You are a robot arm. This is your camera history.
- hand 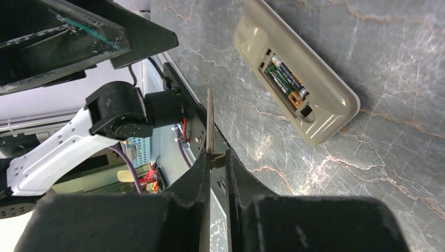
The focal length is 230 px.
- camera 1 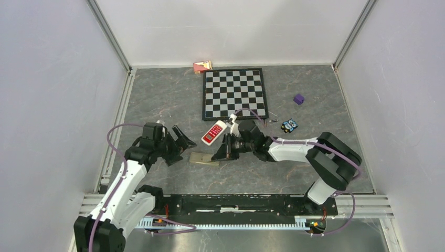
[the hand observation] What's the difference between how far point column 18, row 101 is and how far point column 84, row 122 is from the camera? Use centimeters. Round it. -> It's 24 cm deeper.
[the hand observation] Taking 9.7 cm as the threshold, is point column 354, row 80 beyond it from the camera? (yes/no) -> yes
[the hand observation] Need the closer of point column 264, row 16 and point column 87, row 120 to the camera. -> Looks like point column 264, row 16.
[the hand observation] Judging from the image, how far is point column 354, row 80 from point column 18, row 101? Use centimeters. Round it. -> Looks like 75 cm.
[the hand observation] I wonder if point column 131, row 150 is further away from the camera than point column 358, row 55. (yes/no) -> yes
